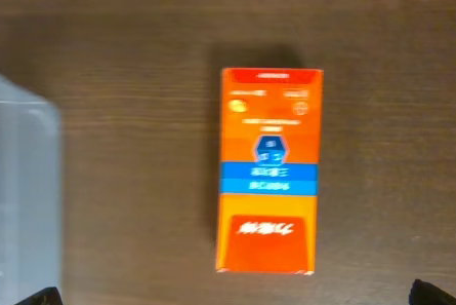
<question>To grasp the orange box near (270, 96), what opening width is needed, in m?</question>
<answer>Roughly 0.068 m.</answer>
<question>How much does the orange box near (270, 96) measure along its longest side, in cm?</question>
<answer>Estimated 14.5 cm.</answer>
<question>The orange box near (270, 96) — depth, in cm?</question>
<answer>It's about 23.8 cm away.</answer>
